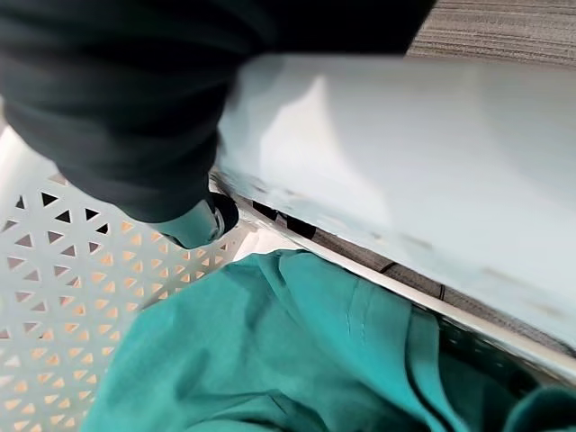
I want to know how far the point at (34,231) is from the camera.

Around 12.7 cm

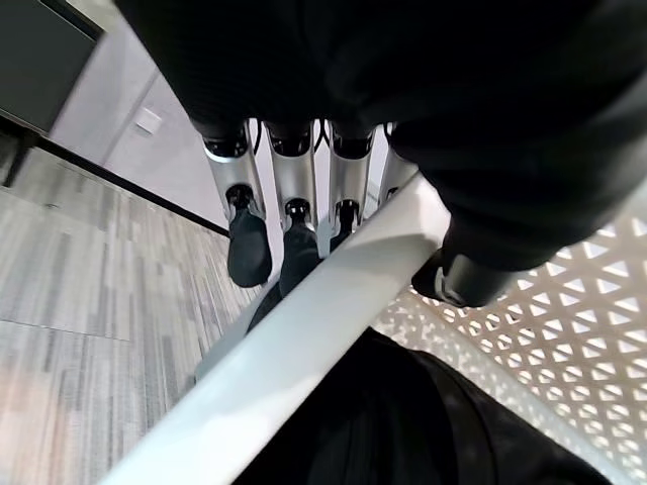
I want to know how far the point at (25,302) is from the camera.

Around 74.6 cm

